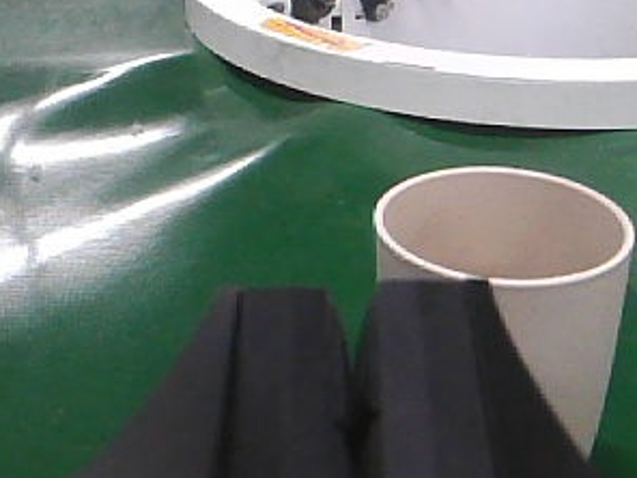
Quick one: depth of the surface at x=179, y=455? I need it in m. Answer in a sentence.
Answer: The depth of the surface at x=179, y=455 is 0.093 m.
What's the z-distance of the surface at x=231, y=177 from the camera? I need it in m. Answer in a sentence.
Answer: Measured from the camera, the surface at x=231, y=177 is 0.583 m away.
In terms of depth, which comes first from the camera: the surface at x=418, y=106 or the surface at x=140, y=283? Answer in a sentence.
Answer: In the depth comparison of the surface at x=418, y=106 and the surface at x=140, y=283, the closer one is the surface at x=140, y=283.
